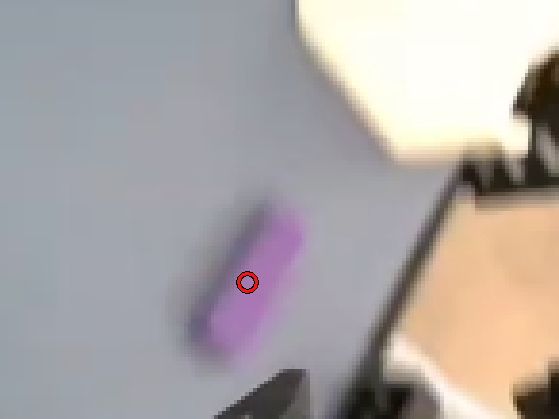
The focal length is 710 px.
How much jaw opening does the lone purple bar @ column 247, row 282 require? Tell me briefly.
The lone purple bar @ column 247, row 282 has a width of 2.5 cm.
